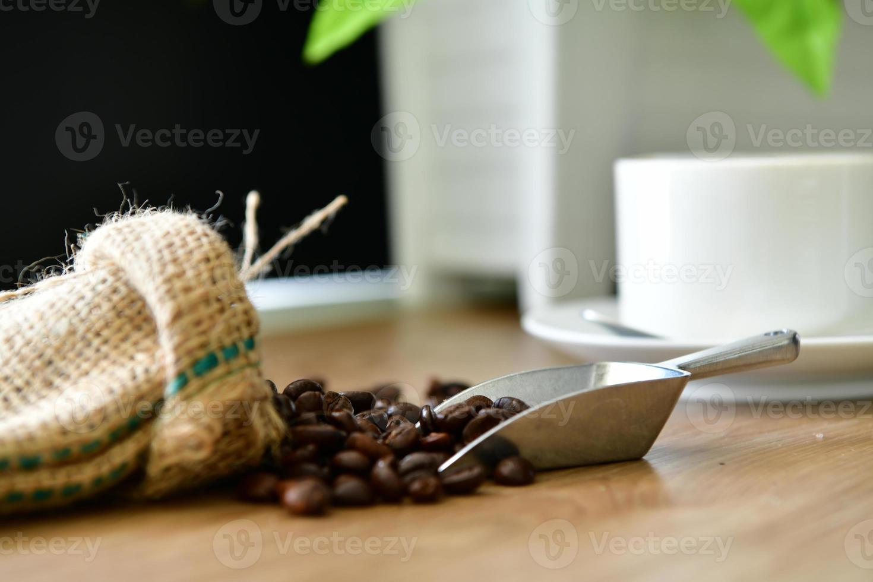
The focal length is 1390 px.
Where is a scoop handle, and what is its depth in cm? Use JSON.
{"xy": [739, 355], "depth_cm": 34.3}
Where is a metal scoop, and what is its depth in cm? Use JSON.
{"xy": [604, 403], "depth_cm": 31.8}
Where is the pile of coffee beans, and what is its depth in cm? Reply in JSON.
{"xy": [376, 448], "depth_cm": 31.5}
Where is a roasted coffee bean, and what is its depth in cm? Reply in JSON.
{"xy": [319, 436], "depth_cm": 31.6}
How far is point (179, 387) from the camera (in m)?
0.291
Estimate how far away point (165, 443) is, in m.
0.291
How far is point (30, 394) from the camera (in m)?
0.305
